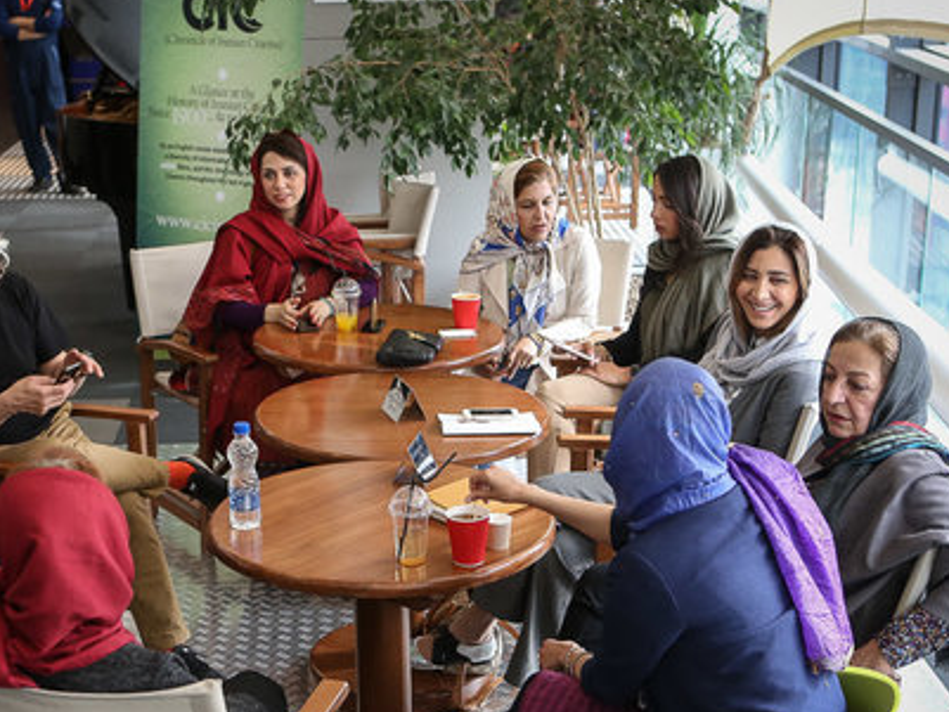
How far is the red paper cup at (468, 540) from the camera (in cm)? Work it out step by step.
Edge pixels: (470, 503), (467, 568)
Physical size ≈ 13.8 cm
Apparent size = √((470 − 467)² + (568 − 503)²) = 65 px
Focal length ≈ 1450 px
Distance from the camera = focal length × physical size ÷ apparent size = 1450 × 13.8 ÷ 65 = 307.8 cm
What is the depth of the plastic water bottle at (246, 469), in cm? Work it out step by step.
Edge pixels: (240, 420), (245, 531)
Physical size ≈ 25.9 cm
Apparent size = √((245 − 240)² + (531 − 420)²) = 111 px
Distance from the camera = focal length × physical size ÷ apparent size = 1450 × 25.9 ÷ 111 = 338.3 cm
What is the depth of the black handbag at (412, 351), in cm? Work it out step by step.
Edge pixels: (378, 348), (441, 348)
Physical size ≈ 19.3 cm
Apparent size = 441 − 378 = 63 px
Distance from the camera = focal length × physical size ÷ apparent size = 1450 × 19.3 ÷ 63 = 444.2 cm
